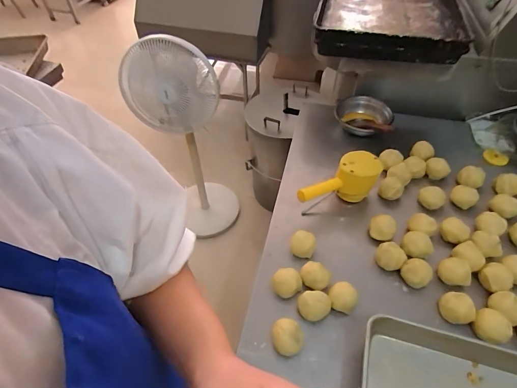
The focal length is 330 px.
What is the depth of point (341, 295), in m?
0.591
